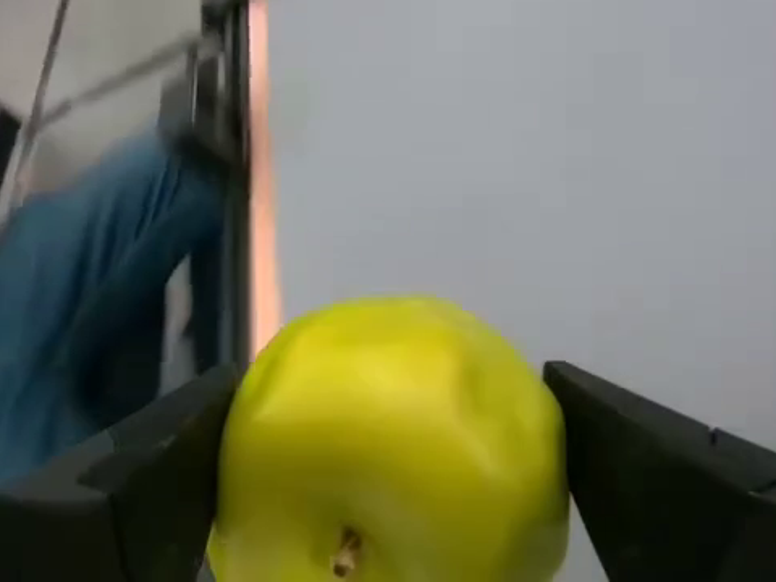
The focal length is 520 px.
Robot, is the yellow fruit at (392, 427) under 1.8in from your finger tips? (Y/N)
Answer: Y
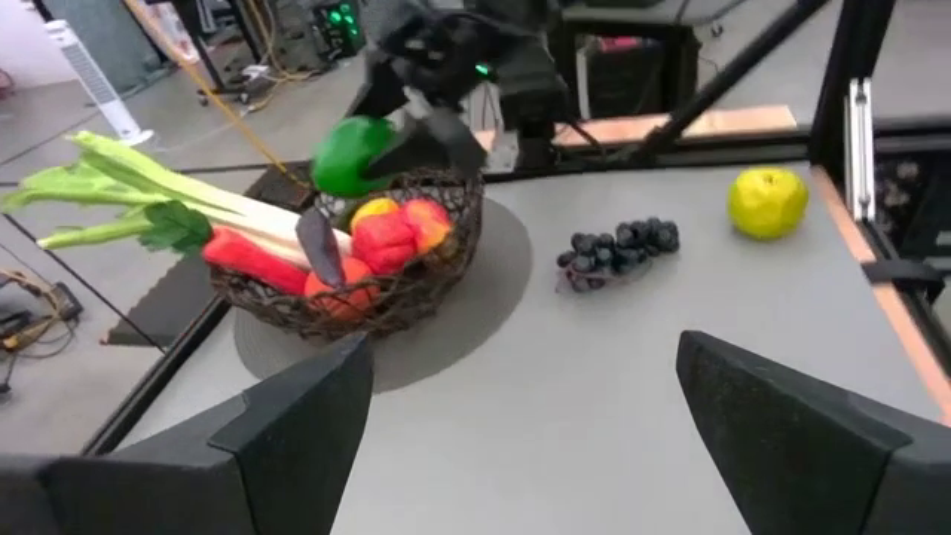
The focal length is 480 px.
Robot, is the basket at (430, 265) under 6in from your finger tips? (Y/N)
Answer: N
